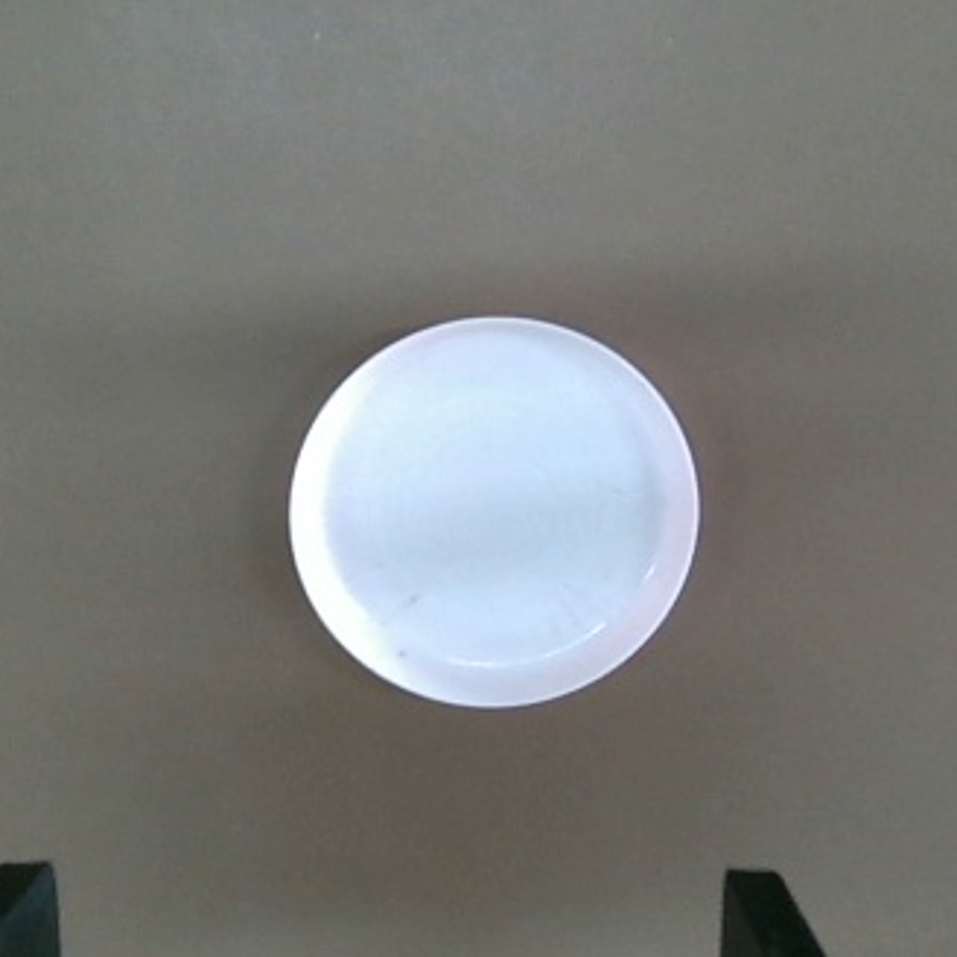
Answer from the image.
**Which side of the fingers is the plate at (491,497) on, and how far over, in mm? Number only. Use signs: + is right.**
21

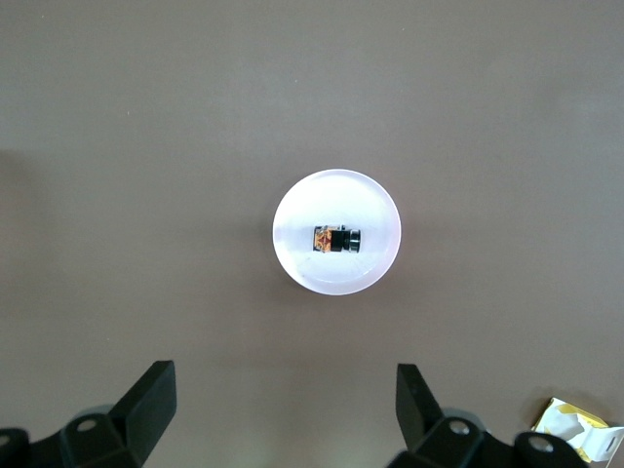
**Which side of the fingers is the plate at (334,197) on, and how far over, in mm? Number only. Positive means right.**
45

